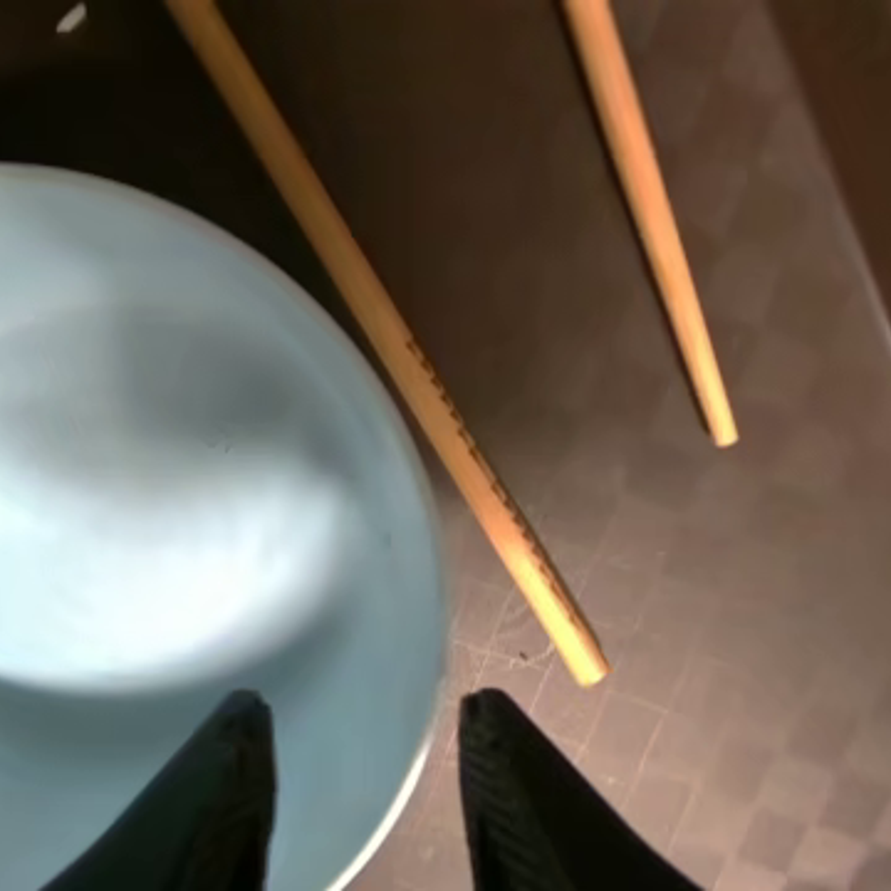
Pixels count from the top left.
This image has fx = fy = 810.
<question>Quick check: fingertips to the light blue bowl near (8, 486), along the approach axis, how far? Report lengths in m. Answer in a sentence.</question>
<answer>The axial distance from the jaws to the light blue bowl near (8, 486) is 0.051 m.</answer>
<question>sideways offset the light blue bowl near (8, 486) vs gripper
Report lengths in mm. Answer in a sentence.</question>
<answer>The TCP must translate sideways to align with the light blue bowl near (8, 486), by 59 mm left.</answer>
